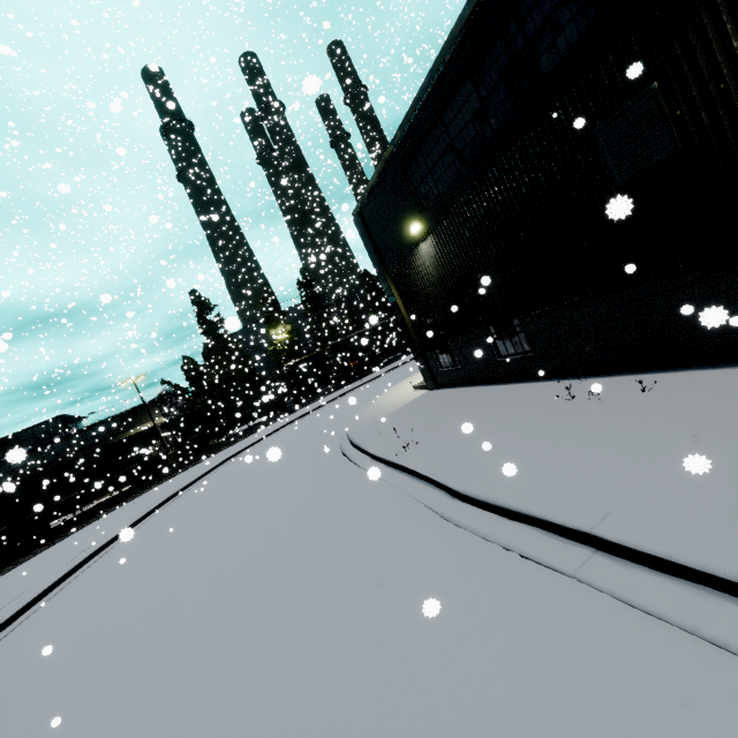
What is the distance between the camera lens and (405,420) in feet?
39.5

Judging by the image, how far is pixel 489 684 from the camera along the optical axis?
297 centimetres

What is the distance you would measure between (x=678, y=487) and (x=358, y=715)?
3.77m

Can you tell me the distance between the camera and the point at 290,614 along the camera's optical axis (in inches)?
199

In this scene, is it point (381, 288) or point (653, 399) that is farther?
point (381, 288)

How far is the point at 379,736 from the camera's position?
295 cm

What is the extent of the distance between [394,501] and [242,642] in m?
3.29

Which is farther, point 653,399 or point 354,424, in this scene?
point 354,424

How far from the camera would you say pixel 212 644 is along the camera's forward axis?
205 inches

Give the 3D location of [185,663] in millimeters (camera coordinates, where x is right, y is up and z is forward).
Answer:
(-2504, -4011, 5023)

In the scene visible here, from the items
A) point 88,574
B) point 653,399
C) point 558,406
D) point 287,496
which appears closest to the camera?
point 653,399

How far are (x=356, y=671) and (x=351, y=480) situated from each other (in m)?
5.82

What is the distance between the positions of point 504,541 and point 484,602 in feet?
2.80

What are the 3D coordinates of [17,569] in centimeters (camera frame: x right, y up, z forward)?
(-1757, -1001, 1847)

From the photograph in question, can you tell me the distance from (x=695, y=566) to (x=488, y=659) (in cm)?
182

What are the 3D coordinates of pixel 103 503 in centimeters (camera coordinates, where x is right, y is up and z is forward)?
(-2102, -1063, 2919)

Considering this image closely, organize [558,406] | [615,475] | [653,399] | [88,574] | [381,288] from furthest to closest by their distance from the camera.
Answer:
[381,288]
[88,574]
[558,406]
[653,399]
[615,475]

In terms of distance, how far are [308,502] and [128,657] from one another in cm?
430

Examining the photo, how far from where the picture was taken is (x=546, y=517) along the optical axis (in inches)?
166

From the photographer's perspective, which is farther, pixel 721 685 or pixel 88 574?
pixel 88 574

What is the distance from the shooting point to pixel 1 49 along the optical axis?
623cm

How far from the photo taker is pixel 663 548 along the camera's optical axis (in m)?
3.12

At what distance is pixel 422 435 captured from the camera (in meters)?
9.56
